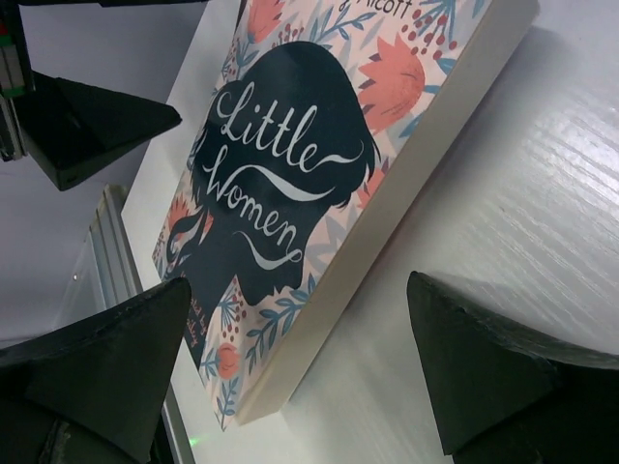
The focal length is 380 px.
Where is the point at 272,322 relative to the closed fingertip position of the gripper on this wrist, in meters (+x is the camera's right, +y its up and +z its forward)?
(-0.010, -0.016, 0.003)

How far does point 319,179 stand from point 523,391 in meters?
0.095

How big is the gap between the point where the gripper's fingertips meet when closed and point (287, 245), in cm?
1.6

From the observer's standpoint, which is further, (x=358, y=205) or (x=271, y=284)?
(x=271, y=284)

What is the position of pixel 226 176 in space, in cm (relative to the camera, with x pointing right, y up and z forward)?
(-4.2, 2.9, 18.8)

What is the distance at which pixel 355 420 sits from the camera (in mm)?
165

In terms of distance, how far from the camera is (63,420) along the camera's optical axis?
74mm

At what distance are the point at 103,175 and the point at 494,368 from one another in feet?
1.439

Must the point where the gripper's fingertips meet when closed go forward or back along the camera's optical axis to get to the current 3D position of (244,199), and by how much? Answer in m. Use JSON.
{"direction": "forward", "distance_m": 0.026}

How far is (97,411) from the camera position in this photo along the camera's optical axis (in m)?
0.085

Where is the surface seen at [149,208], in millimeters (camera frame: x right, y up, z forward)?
(-146, 24, 345)

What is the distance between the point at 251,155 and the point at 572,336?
0.138 m

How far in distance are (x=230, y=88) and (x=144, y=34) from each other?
0.655 ft

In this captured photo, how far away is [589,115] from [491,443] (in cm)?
9.9

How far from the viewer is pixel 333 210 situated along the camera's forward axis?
135mm

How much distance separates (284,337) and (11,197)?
0.392 m

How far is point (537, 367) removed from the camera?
0.064 m

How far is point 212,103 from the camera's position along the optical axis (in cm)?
20.5

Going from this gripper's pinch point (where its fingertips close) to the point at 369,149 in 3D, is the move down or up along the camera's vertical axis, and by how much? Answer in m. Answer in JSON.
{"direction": "up", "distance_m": 0.047}

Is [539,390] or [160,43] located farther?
[160,43]

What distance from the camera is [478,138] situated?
0.138 meters

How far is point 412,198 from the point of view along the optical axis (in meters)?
0.139

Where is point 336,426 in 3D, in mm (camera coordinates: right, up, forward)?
(11, -87, 172)

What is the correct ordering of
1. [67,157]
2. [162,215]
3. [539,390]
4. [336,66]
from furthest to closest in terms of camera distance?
1. [162,215]
2. [67,157]
3. [336,66]
4. [539,390]

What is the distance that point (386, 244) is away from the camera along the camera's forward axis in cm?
16.2

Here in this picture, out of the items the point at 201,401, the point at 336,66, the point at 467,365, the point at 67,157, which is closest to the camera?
the point at 467,365

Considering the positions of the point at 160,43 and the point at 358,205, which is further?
the point at 160,43
